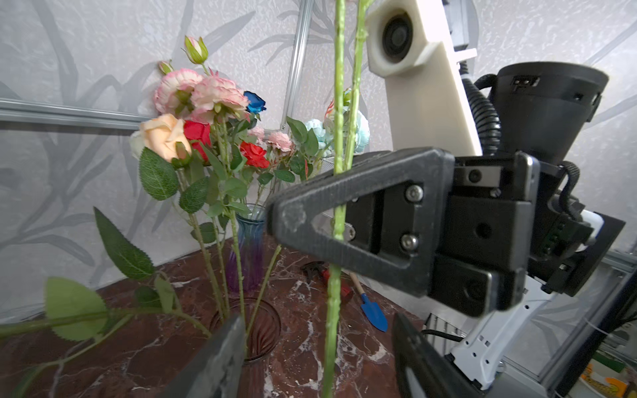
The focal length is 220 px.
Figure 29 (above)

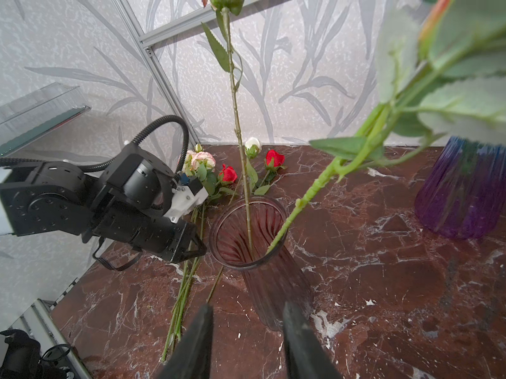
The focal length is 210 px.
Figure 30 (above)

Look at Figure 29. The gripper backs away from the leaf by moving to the right.
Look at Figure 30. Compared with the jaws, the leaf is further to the right in the image.
